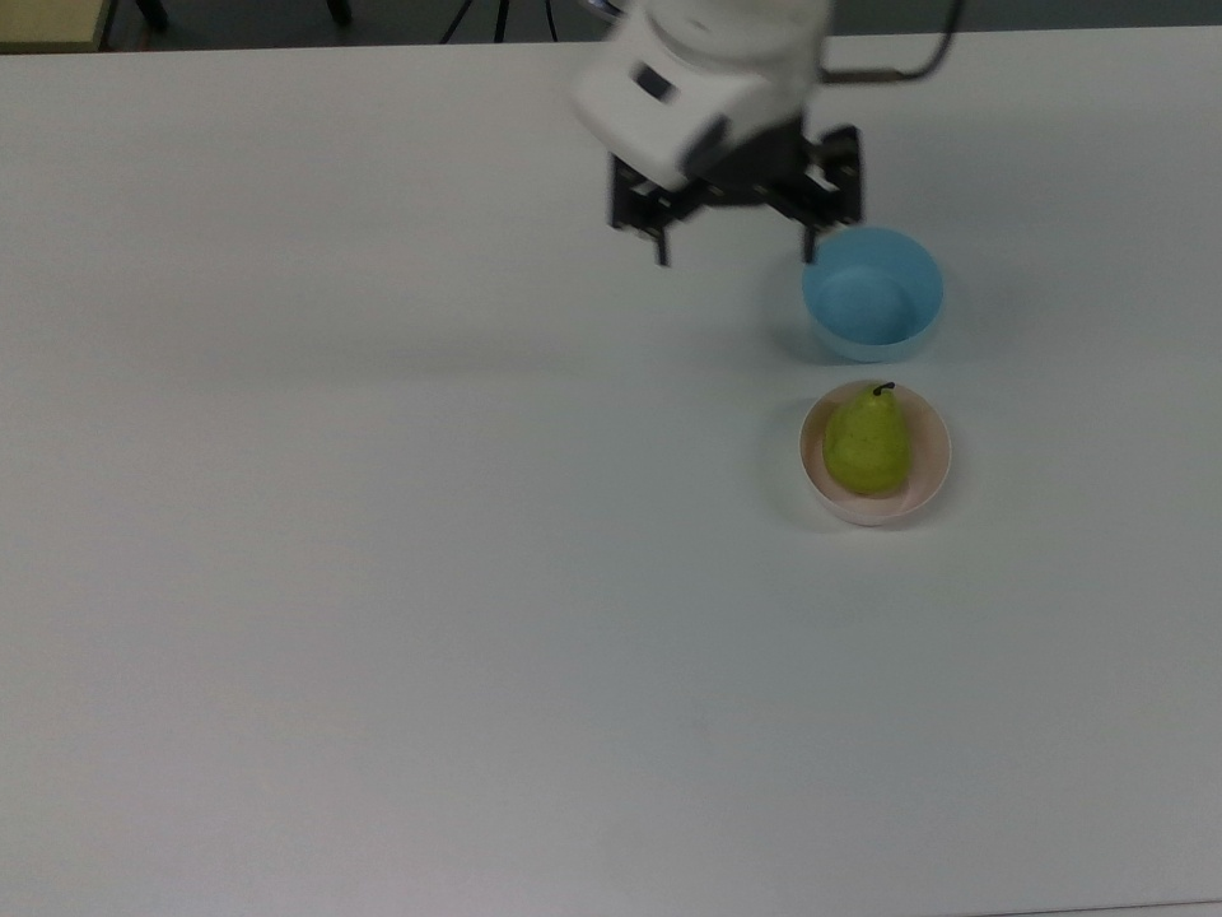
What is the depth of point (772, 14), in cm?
49.6
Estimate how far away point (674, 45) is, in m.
0.519
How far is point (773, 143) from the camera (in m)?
0.582
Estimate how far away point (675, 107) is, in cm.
51.9
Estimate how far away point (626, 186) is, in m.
0.643
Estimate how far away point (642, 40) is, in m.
0.529
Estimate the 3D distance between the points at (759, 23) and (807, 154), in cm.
14.2
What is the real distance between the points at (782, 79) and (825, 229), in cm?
16.3
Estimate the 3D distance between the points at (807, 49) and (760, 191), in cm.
12.1
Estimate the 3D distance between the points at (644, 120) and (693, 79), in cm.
2.9
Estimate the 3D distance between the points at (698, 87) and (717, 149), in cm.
6.4
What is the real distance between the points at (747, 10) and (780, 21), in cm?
1.8
